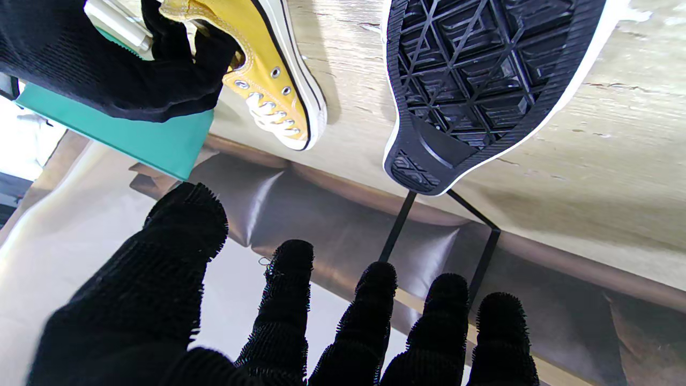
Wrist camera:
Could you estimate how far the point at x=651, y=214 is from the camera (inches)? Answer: 9.7
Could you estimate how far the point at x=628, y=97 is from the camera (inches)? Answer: 6.2
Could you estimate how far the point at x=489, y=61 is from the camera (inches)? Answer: 4.6
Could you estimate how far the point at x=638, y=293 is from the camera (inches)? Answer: 15.1
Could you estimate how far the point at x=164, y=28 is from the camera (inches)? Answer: 8.4
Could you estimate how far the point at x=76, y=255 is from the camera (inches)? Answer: 29.3
